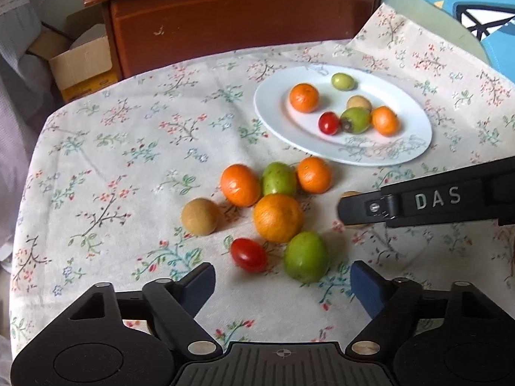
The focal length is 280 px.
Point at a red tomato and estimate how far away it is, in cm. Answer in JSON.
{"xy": [249, 255], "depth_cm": 17.1}
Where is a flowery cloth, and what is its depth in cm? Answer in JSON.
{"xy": [120, 159], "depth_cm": 24.0}
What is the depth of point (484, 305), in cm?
6.8
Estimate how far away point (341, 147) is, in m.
0.25
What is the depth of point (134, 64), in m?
0.32
